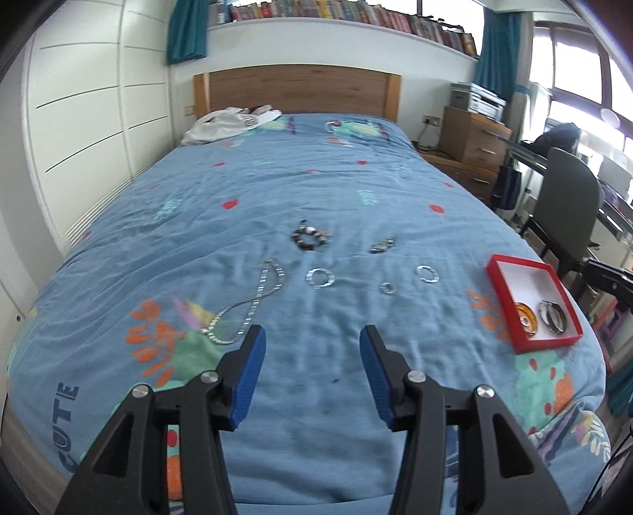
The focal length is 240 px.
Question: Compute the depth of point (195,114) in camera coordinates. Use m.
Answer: 1.481 m

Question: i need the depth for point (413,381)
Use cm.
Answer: 7.2 cm

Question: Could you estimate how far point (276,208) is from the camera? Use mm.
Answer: 535 mm

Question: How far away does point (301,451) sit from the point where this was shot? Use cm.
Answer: 19.6 cm

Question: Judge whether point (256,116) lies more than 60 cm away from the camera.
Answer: yes

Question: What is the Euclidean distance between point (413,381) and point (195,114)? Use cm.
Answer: 211.3 cm

